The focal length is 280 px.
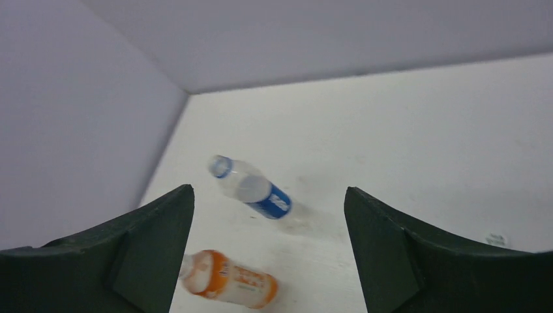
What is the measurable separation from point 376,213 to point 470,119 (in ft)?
1.563

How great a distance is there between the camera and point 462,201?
0.418 metres

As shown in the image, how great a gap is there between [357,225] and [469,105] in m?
0.479

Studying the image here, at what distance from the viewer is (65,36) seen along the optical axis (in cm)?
64.4

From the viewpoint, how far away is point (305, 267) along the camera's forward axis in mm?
485

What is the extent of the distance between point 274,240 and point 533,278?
20.28 inches

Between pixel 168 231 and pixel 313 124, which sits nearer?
pixel 168 231

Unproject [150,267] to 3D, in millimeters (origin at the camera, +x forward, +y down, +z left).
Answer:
(95, 37, 42)

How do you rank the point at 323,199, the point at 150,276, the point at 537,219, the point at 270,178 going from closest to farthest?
the point at 150,276, the point at 537,219, the point at 323,199, the point at 270,178

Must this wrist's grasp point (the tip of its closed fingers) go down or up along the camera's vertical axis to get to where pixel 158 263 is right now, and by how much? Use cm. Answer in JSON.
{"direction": "down", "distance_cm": 2.1}

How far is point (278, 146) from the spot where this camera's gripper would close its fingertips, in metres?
0.500

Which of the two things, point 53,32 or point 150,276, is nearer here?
point 150,276

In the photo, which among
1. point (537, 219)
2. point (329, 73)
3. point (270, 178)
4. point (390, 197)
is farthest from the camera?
point (329, 73)

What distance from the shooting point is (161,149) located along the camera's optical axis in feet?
2.820

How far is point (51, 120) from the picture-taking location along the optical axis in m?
0.625

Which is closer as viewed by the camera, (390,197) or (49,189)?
(390,197)

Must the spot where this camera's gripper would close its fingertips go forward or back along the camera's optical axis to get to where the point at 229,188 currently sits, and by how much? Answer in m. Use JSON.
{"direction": "forward", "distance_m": 0.249}

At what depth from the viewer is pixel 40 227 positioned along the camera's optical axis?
0.612m

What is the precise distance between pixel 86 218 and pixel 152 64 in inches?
18.10

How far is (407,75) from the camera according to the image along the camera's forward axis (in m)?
0.571

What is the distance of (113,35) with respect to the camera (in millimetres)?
732

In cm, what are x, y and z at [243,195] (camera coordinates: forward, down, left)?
(41.4, 5.7, 4.5)

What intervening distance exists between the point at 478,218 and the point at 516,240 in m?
0.047

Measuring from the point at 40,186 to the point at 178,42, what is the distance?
1.495 feet

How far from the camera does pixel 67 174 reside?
652mm

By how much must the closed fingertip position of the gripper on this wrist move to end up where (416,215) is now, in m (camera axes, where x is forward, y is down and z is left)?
(0.291, 0.075, -0.225)

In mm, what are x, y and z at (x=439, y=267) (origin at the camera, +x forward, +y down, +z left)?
(64, 25, -38)
